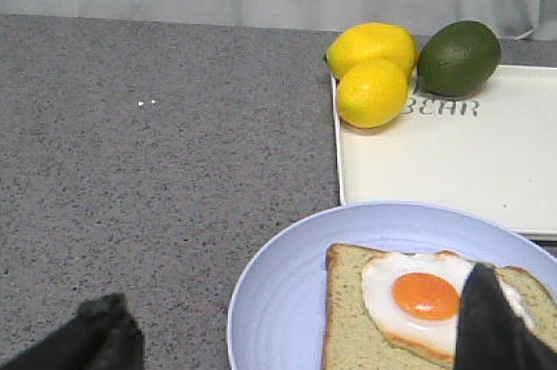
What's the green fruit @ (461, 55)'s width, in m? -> About 0.080 meters
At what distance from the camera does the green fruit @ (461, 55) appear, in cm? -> About 60.7 centimeters
